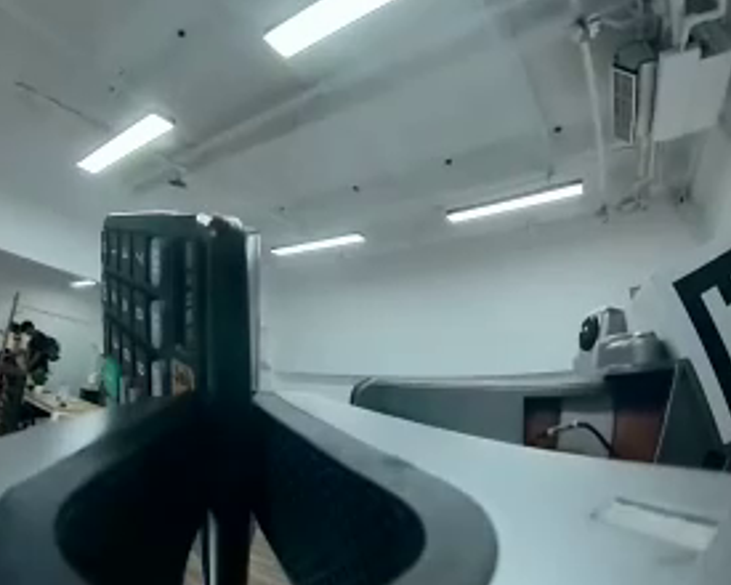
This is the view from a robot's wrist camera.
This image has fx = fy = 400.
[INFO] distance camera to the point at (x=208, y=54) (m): 2.50
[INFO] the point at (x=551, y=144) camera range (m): 3.72
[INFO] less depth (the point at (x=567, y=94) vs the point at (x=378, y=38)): point at (x=378, y=38)
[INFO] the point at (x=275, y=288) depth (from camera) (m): 6.03
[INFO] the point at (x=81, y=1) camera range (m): 1.79
